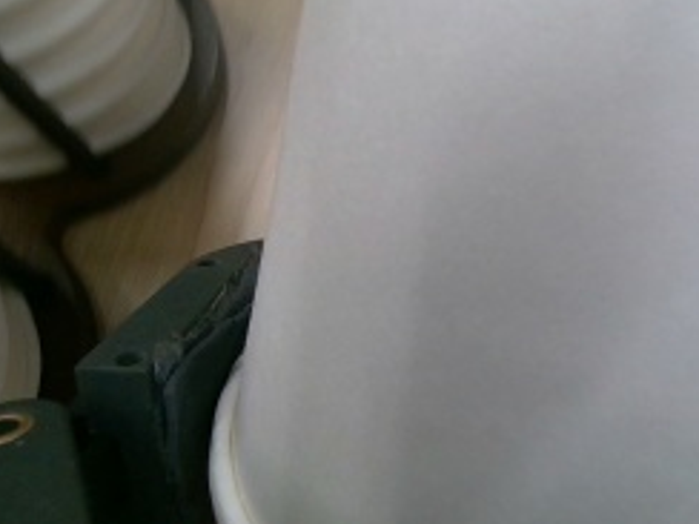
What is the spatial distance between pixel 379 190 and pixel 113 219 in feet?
0.536

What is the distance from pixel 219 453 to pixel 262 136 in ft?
0.483

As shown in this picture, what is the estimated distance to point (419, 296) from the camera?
0.167ft

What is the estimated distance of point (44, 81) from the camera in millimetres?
159

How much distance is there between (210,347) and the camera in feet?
0.258

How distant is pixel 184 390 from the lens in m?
0.074

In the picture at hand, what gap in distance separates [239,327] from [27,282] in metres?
0.109

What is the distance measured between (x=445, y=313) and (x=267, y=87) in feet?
0.584

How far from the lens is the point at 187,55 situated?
0.201 m

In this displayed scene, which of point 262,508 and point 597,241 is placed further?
point 262,508

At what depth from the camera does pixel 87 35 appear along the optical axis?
0.158 metres

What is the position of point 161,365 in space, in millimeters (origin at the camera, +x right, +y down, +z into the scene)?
(-20, 11, 72)

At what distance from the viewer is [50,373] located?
0.170 m

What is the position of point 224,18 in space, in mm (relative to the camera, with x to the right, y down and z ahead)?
(-41, -83, 223)

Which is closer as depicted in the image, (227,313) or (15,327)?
(227,313)

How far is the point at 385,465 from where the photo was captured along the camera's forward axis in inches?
2.21

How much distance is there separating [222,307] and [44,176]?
13.1 cm

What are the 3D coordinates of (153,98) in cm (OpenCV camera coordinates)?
(-5.5, -4.7, 18.9)

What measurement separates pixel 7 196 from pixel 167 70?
5.6 centimetres

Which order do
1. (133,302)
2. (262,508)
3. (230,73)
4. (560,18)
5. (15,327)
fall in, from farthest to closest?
(230,73)
(133,302)
(15,327)
(262,508)
(560,18)

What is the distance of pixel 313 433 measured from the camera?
6.0 centimetres

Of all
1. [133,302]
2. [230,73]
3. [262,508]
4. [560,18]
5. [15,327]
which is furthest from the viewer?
[230,73]
